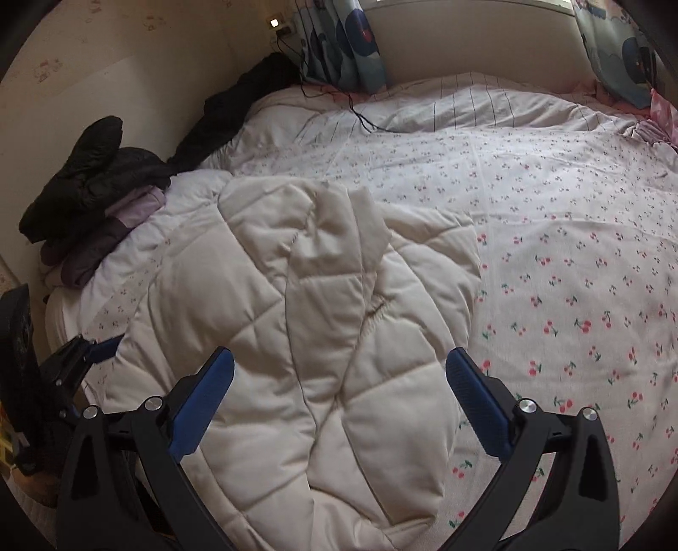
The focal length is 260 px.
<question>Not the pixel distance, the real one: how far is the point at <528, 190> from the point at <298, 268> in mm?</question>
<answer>342</answer>
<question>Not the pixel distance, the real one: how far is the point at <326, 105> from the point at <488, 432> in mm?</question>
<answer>963</answer>
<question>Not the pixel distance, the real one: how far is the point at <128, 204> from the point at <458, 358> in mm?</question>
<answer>621</answer>
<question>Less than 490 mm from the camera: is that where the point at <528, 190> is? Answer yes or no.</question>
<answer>yes</answer>
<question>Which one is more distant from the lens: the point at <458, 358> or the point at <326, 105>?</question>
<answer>point at <326, 105></answer>
